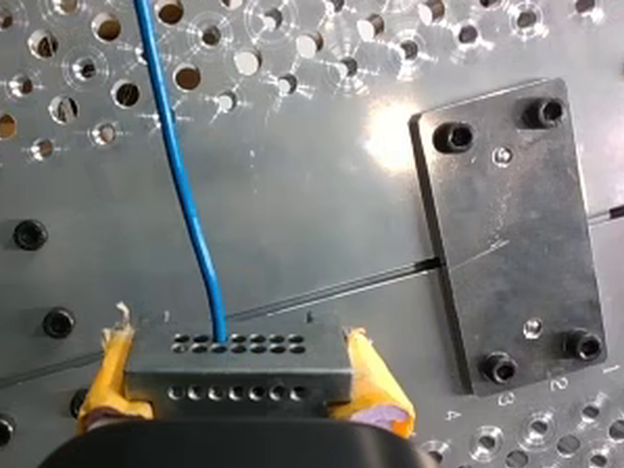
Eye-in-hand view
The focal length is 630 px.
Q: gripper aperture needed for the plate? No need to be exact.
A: Roughly 5 centimeters.
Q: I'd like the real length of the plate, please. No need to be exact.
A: Roughly 10 centimeters.
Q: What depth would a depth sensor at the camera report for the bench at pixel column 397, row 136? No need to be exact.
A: Roughly 21 centimeters.
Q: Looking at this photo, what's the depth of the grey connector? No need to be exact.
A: Roughly 11 centimeters.
